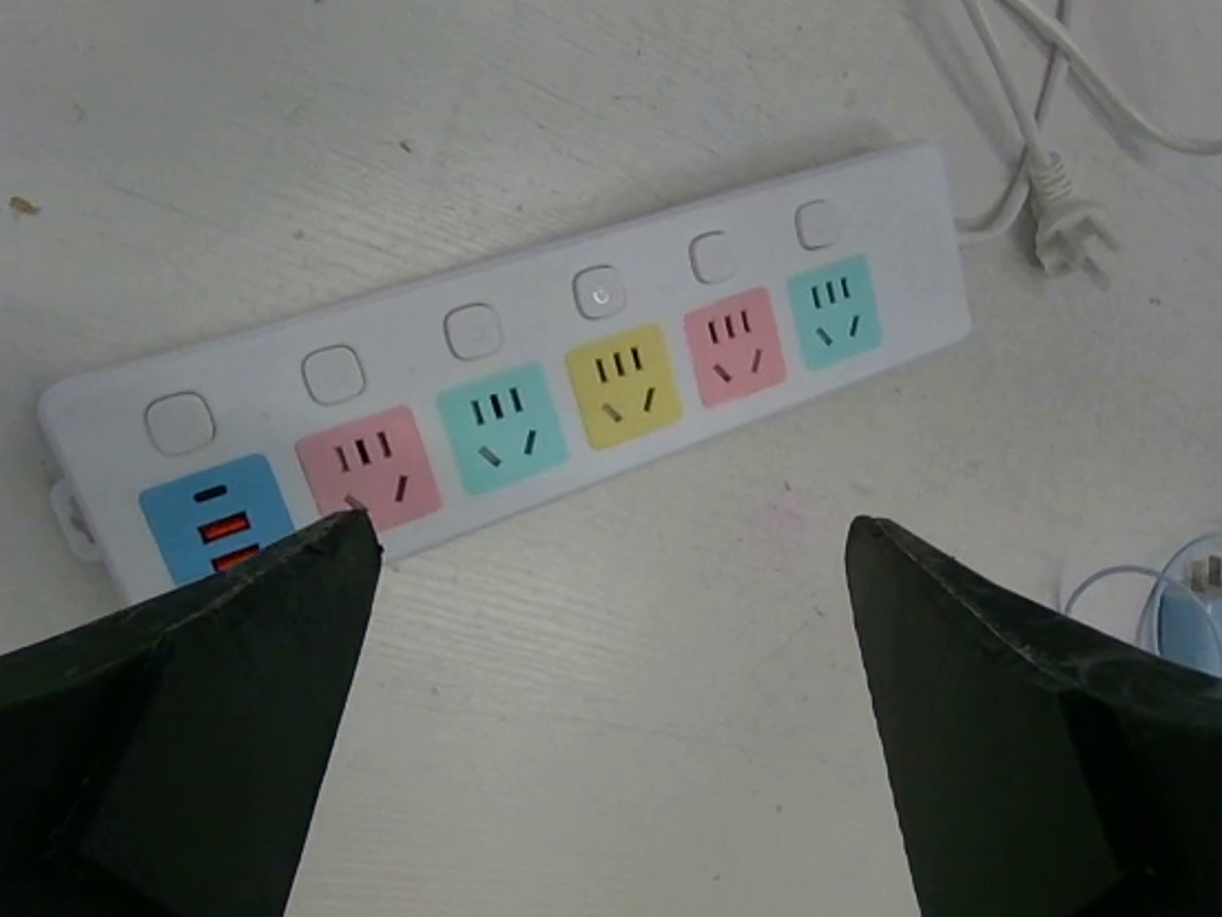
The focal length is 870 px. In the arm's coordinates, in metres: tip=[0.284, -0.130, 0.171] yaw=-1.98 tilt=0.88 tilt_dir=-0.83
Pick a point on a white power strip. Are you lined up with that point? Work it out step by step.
White power strip: at (446, 402)
Spot straight below the gripper: (444, 455)
Gap right in the image ≈ 0.000 m
Gap up in the image ≈ 0.017 m
Image right, in the arm's axes = (cos(yaw), sin(yaw)) = (cos(-1.98), sin(-1.98)) = (-0.398, -0.917)
Image up, in the arm's axes = (-sin(yaw), cos(yaw)) = (0.917, -0.398)
Move = gap right × image right + gap up × image up = 0.000 × (-0.398, -0.917) + 0.017 × (0.917, -0.398) = (0.016, -0.007) m
Goal = tip + move = (0.284, -0.130) + (0.016, -0.007) = (0.300, -0.137) m
Length of the move = √(0.016² + (-0.007)²) = 0.017 m
Lined up (within 0.02 m)? 0.017 < 0.02, so yes
